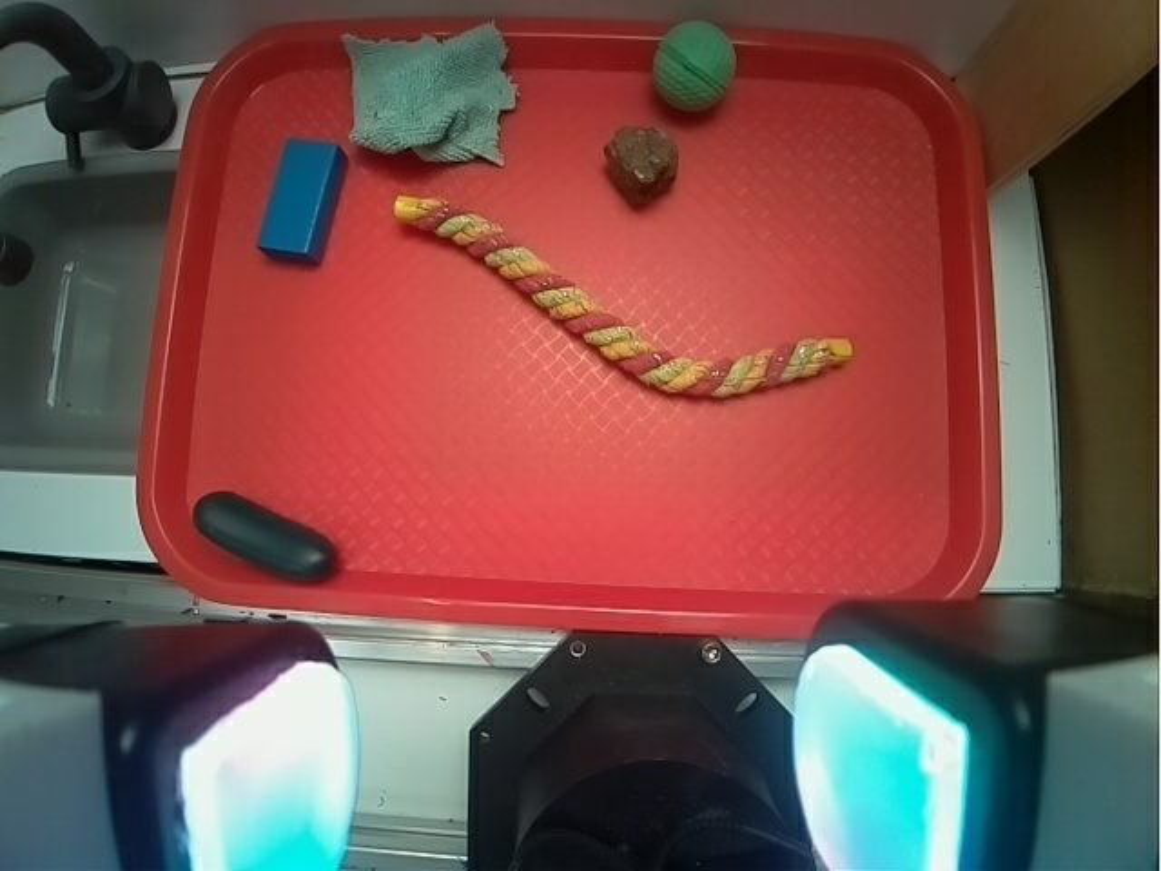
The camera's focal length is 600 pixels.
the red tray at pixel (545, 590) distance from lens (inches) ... 12.2
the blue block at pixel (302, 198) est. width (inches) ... 1.4
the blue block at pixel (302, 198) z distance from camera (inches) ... 12.8
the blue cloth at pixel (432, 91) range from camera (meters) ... 0.327
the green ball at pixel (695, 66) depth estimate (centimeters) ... 30.9
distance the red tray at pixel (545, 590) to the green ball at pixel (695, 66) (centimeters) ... 28.9
